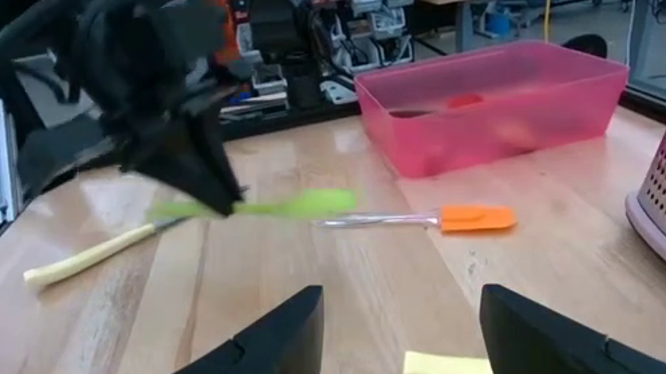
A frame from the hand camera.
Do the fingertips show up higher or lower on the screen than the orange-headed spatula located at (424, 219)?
lower

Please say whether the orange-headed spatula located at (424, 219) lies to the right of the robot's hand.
yes

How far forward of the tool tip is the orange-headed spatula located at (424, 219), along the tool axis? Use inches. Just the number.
10

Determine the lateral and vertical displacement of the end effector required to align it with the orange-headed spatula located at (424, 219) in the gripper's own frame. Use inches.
2 right / 3 down

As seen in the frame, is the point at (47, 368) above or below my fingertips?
below

